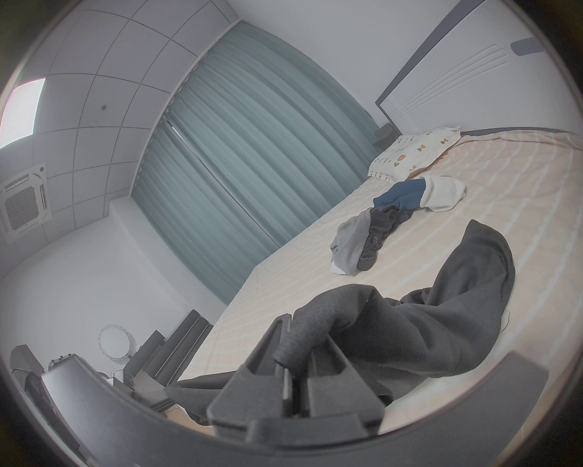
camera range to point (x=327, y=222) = 113.4 cm
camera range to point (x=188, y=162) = 171.3 cm
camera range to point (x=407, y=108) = 68.5 cm
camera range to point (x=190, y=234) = 213.2 cm
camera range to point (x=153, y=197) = 202.3 cm
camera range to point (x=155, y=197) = 201.4 cm
